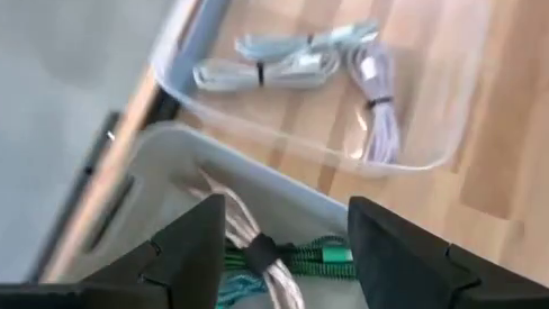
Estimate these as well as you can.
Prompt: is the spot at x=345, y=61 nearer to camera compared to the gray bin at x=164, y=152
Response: no

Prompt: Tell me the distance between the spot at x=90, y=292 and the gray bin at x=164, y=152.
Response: 7.7 inches

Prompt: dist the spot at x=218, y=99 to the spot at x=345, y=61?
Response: 4.2 inches

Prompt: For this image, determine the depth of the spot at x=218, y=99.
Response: 11.2 inches

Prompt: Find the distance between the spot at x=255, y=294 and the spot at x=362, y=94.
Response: 6.7 inches

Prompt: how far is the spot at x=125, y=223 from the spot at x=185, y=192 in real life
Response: 1.9 inches

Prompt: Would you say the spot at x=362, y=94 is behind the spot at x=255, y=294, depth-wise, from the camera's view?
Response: yes

